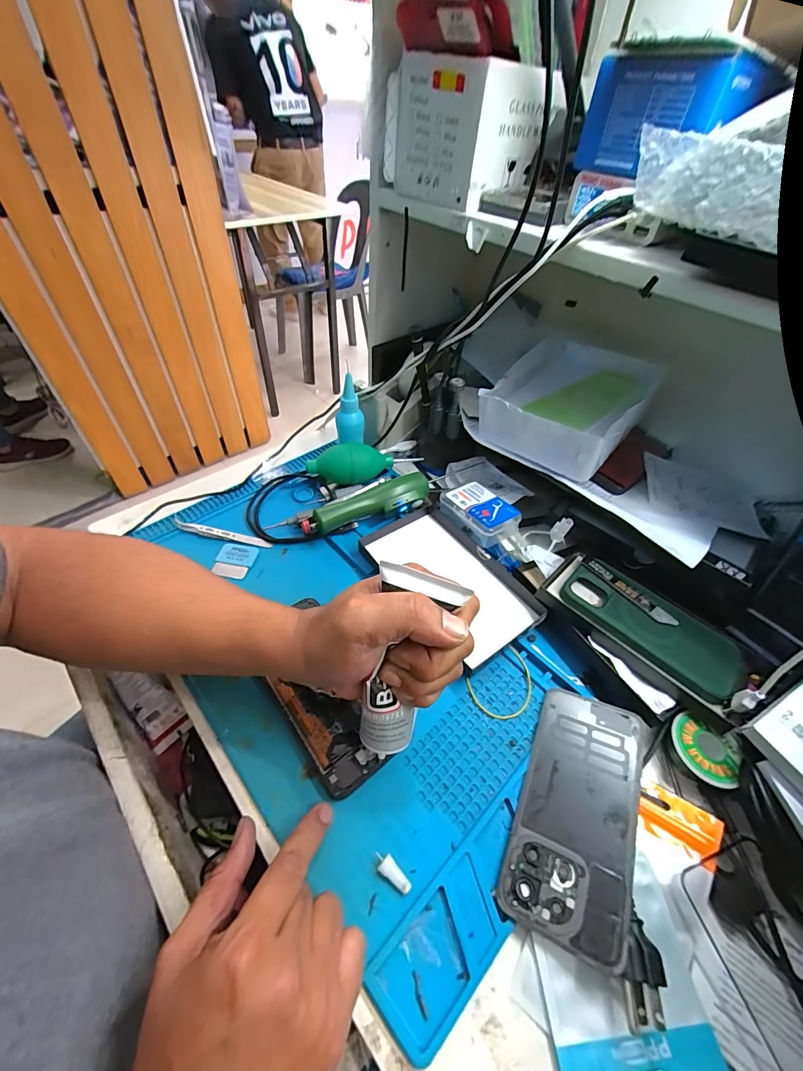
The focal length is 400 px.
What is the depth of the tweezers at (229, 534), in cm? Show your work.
Edge pixels: (174, 522), (270, 547)
True size across the view ≈ 11.0 cm
Apparent size = √((270 − 174)² + (547 − 522)²) = 99 px
Depth = focal length × true size ÷ apparent size = 400 × 11.0 ÷ 99 = 44.4 cm
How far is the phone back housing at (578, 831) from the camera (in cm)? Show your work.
Edge pixels: (598, 701), (557, 945)
True size across the view ≈ 17.8 cm
Apparent size = √((598 − 557)² + (945 − 701)²) = 247 px
Depth = focal length × true size ÷ apparent size = 400 × 17.8 ÷ 247 = 28.8 cm
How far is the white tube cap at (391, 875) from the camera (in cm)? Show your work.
Edge pixels: (377, 855), (406, 895)
True size across the view ≈ 3.2 cm
Apparent size = √((406 − 377)² + (895 − 855)²) = 49 px
Depth = focal length × true size ÷ apparent size = 400 × 3.2 ÷ 49 = 26.1 cm
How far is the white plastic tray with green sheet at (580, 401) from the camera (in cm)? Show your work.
Edge pixels: (479, 393), (614, 450)
True size across the view ≈ 16.7 cm
Apparent size = √((614 − 479)² + (450 − 393)²) = 147 px
Depth = focal length × true size ÷ apparent size = 400 × 16.7 ÷ 147 = 45.4 cm
